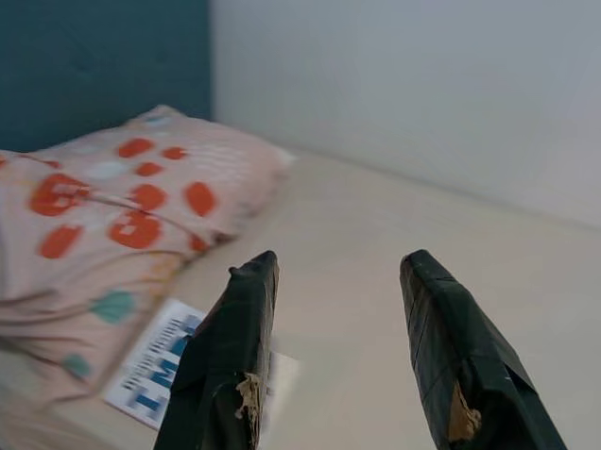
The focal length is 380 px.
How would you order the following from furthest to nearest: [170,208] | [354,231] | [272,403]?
[354,231] → [170,208] → [272,403]

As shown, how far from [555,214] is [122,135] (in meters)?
0.976

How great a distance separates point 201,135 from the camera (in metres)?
0.776

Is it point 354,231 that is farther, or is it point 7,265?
point 354,231

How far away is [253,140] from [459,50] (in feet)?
1.632

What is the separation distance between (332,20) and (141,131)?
51.9 cm

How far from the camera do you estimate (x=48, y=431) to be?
44.9 centimetres

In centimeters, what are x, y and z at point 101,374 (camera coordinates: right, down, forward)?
(-23.9, 18.0, 46.1)

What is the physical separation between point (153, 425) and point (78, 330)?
5.62 inches

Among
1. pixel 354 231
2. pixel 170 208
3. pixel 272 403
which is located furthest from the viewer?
pixel 354 231

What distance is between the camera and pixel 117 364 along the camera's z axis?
1.557ft

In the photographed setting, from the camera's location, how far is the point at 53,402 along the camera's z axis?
17.68 inches

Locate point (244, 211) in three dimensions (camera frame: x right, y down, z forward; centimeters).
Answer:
(-10.8, -2.6, 73.9)

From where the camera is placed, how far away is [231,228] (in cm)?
69.8

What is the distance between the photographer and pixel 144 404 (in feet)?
1.448

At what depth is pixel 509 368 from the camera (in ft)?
0.218

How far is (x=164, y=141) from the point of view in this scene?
0.723m

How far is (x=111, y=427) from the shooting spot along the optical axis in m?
0.428

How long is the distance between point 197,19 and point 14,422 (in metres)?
0.903

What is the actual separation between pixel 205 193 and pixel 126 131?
23.7 cm

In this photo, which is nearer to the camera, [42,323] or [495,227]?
[42,323]

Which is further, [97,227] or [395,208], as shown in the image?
[395,208]

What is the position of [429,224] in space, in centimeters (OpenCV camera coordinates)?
(27.5, -0.2, 81.5)
